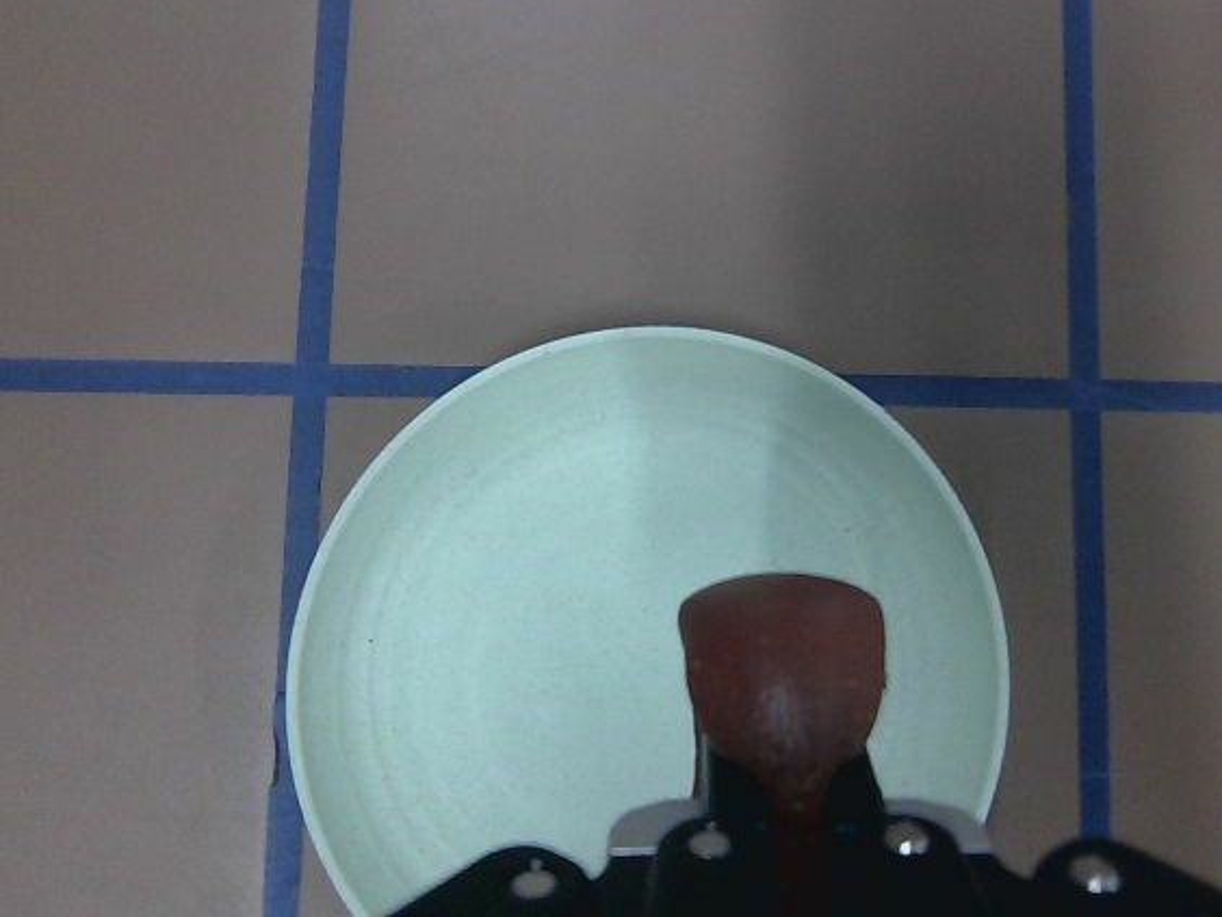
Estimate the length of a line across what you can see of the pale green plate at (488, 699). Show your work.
Actual size ≈ 19.2 cm
Edge pixels: (290, 656), (978, 542)
Size in the image = √((978 - 290)² + (656 - 542)²) = 697 px
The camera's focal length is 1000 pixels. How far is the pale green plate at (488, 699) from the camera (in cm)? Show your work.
Distance = focal length · actual size / size in the image = 1000 · 19.2 / 697 = 27.5 cm
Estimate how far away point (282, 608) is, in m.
0.30
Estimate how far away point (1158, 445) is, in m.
0.32
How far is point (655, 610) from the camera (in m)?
0.30
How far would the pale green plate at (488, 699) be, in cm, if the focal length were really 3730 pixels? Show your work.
Distance = focal length · actual size / size in the image = 3730 · 19.2 / 697 = 102.7 cm
